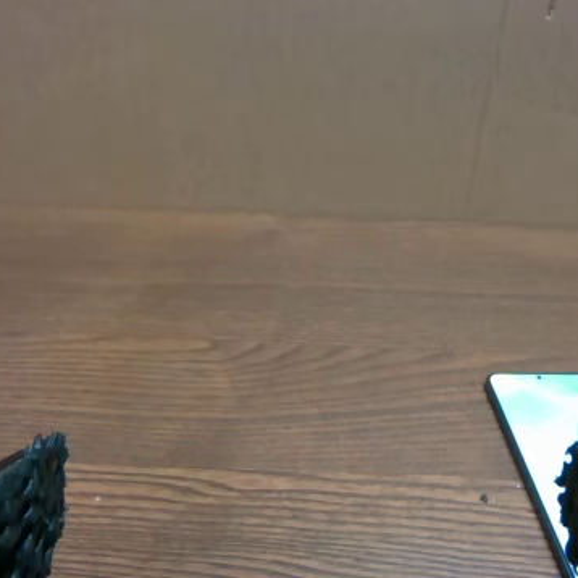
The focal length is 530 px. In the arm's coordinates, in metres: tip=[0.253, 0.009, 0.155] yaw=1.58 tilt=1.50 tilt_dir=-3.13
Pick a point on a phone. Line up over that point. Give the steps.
Phone: at (552, 409)
Spot straight below the gripper: below the image
Offset right in the image: about 0.159 m
Offset up in the image: about 0.189 m
Image right, in the arm's axes = (cos(yaw), sin(yaw)) = (cos(1.58), sin(1.58)) = (-0.009, 1.000)
Image up, in the arm's axes = (-sin(yaw), cos(yaw)) = (-1.000, -0.009)
Move = offset right * image right + offset up * image up = 0.159 * (-0.009, 1.000) + 0.189 * (-1.000, -0.009) = (-0.190, 0.157) m
Target = tip + move = (0.253, 0.009) + (-0.190, 0.157) = (0.063, 0.166) m
Length of the move = sqrt((-0.190)^2 + 0.157^2) = 0.246 m
Lined up before moving (within 0.02 m)? 0.246 >= 0.02, so no
